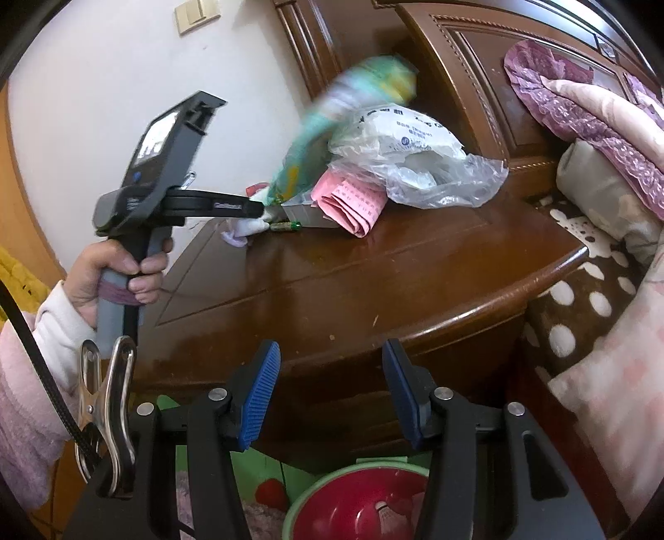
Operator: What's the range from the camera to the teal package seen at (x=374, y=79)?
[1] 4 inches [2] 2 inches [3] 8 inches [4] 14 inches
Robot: 3
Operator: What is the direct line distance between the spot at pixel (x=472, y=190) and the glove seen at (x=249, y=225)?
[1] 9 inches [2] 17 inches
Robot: 1
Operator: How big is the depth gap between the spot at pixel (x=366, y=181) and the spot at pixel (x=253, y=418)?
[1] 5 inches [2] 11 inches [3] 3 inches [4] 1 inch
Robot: 1
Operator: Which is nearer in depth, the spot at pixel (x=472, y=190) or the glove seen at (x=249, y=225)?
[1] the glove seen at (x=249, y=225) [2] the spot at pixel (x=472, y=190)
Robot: 2
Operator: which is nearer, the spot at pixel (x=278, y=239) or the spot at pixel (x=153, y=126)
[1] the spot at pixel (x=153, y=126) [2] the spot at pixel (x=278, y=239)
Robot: 1
